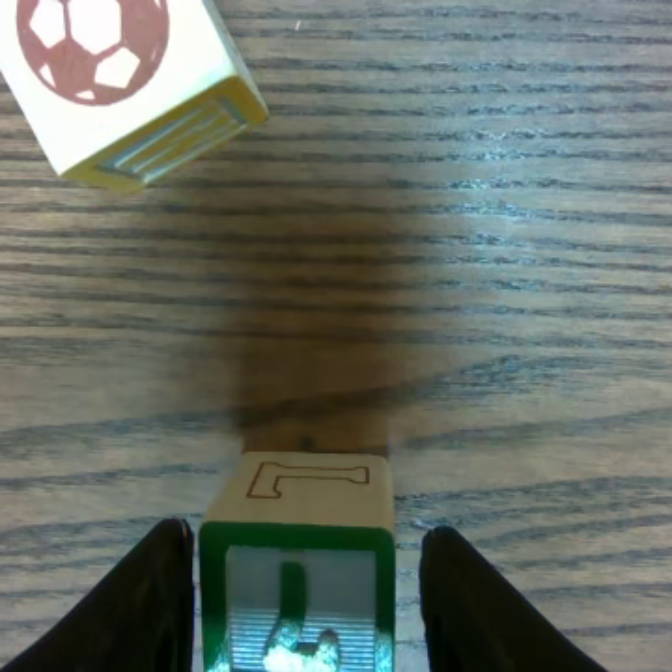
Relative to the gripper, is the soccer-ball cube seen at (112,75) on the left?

Yes

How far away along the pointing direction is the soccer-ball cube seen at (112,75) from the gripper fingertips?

1.6 cm

